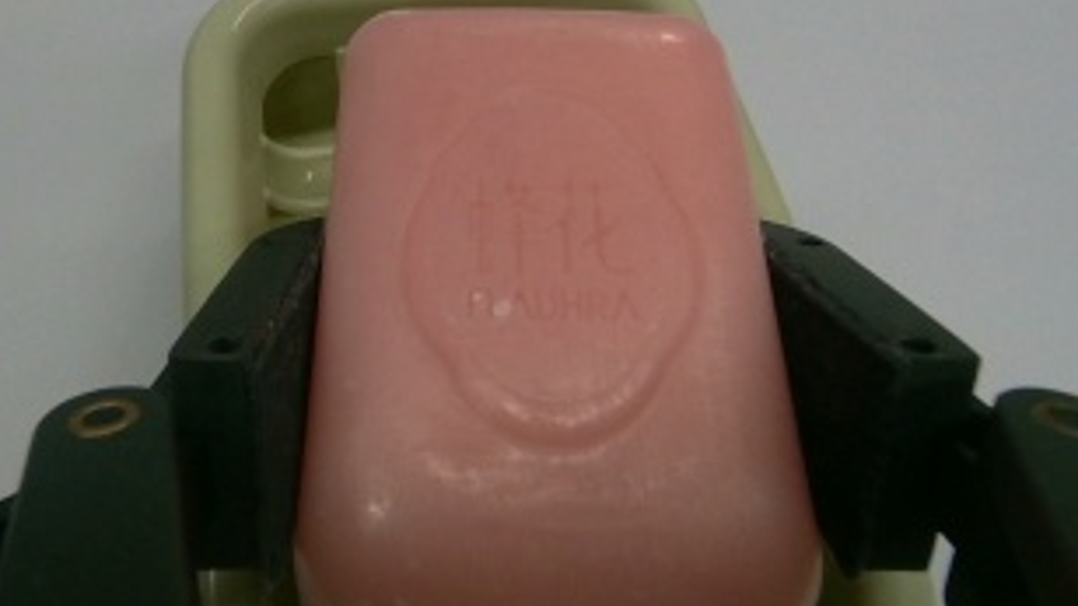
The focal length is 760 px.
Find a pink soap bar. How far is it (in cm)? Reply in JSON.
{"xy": [558, 502], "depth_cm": 6.6}
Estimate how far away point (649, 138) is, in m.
0.080
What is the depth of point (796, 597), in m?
0.069
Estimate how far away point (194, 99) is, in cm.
11.4
